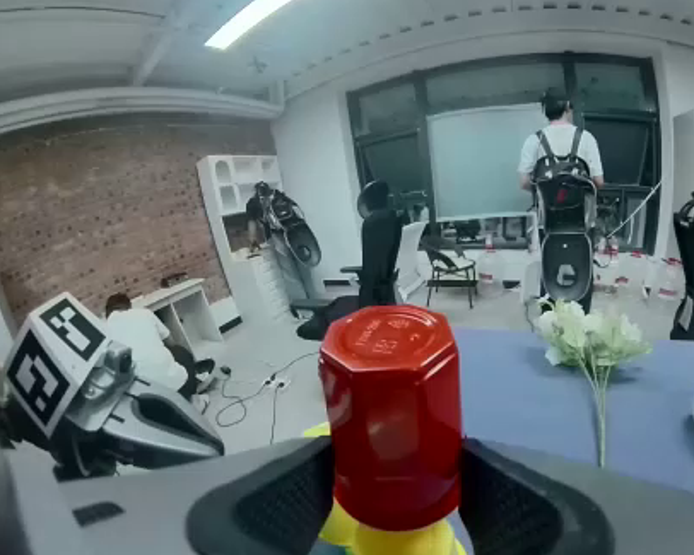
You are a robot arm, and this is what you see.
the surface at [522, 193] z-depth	2.5 m
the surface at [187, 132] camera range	2.7 m
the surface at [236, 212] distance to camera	3.0 m
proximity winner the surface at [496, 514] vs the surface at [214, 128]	the surface at [496, 514]
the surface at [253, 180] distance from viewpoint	3.2 m
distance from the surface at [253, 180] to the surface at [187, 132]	1.0 m
